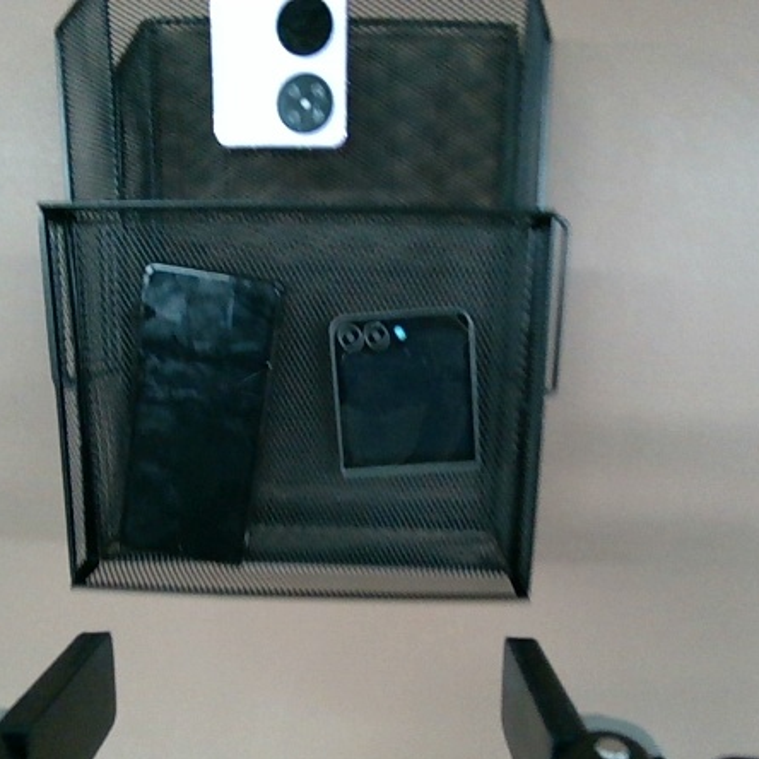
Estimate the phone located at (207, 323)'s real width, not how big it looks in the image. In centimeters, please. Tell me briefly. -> About 7 centimetres across.
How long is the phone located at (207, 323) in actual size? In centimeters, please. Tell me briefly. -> That's around 16 centimetres.
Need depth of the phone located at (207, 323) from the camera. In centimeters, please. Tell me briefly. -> Around 34 centimetres.
